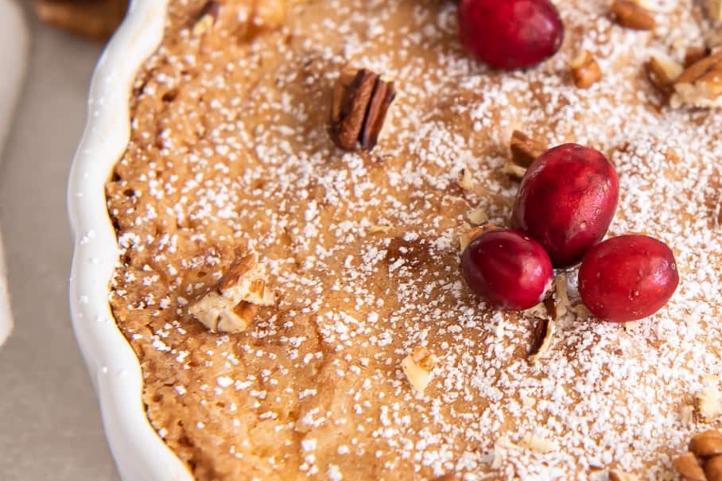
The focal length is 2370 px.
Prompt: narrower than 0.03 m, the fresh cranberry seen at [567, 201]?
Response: yep

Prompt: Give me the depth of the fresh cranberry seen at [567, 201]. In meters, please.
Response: 0.38

